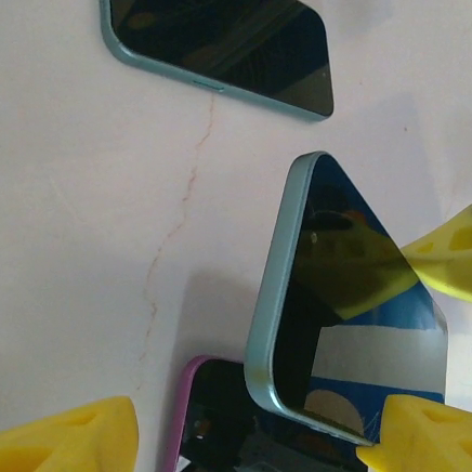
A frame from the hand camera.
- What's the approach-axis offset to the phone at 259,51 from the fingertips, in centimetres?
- About 18.3 cm
